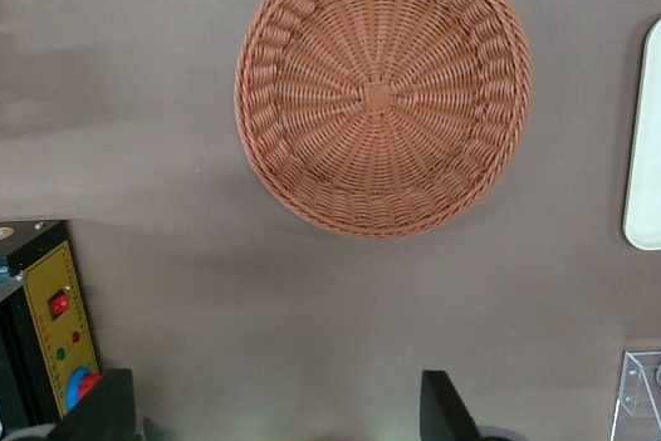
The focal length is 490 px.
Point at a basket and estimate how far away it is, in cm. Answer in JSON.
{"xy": [385, 69], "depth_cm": 51.2}
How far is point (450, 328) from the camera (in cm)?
62.8
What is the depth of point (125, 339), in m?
0.65
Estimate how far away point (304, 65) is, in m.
0.52
